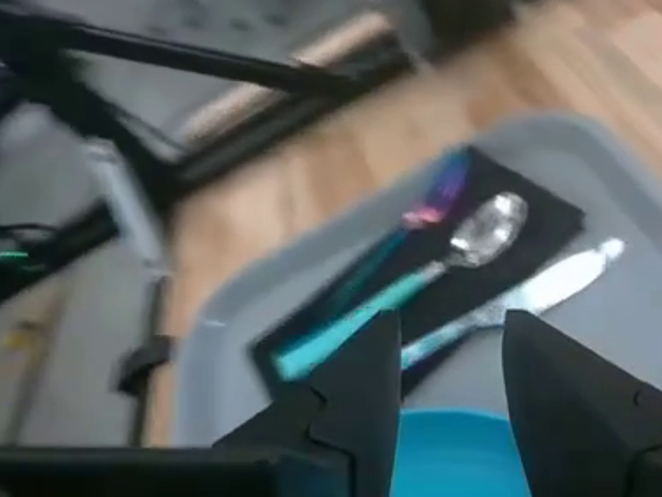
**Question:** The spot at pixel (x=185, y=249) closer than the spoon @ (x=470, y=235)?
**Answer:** no

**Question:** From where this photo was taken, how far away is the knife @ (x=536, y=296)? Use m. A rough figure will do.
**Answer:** 0.33 metres

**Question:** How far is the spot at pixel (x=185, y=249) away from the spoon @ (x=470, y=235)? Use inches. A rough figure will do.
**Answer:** 12 inches

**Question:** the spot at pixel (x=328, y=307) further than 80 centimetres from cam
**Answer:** no

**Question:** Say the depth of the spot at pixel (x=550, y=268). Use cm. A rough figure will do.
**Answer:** 34 centimetres

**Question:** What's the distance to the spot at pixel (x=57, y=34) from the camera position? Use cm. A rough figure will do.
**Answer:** 53 centimetres

